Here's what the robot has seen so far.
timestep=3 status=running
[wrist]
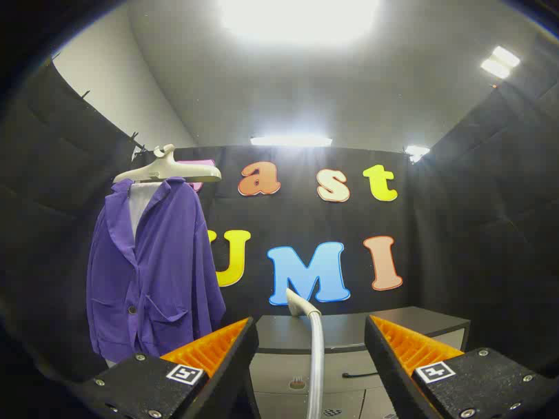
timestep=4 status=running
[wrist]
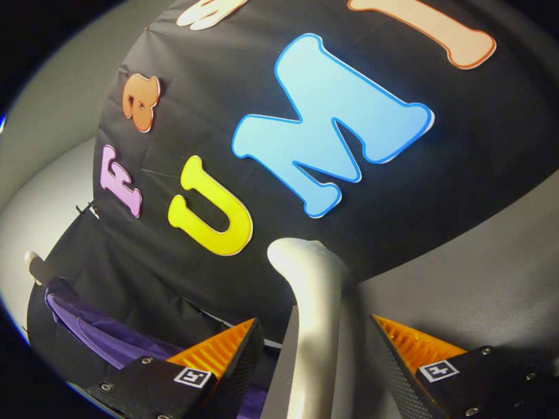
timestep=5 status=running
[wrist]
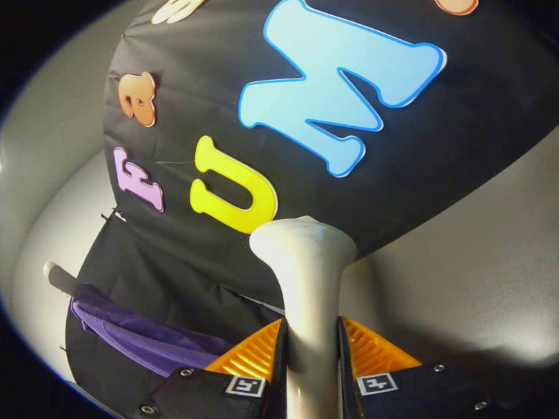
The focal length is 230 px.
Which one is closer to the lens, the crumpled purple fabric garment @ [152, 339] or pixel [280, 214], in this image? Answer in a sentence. The crumpled purple fabric garment @ [152, 339] sits closer.
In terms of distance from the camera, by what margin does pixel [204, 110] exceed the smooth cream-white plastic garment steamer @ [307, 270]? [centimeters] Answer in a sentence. It's 34.2 cm farther away.
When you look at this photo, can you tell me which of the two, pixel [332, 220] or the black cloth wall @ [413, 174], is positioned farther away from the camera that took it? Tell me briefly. Pixel [332, 220], by depth.
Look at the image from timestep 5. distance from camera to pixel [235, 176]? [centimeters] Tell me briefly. Roughly 58.8 cm from the viewpoint.
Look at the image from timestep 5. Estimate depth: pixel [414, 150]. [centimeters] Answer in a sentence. I'd estimate 34.4 cm.
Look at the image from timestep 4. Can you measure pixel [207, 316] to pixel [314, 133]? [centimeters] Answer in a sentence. My estimate is 104.9 cm.
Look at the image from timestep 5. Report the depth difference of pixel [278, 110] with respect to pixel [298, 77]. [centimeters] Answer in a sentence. Pixel [278, 110] is 6.7 cm farther back.
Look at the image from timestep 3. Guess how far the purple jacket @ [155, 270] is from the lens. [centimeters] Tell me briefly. Looks like 44.2 cm.
